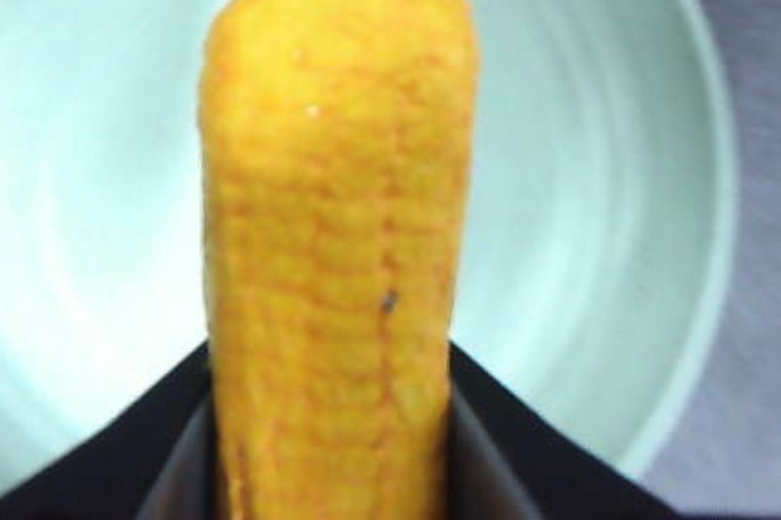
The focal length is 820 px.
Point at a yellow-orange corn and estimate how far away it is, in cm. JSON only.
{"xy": [342, 61], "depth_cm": 8.8}
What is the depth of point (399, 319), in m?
0.092
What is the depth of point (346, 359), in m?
0.091
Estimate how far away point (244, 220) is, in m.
0.091
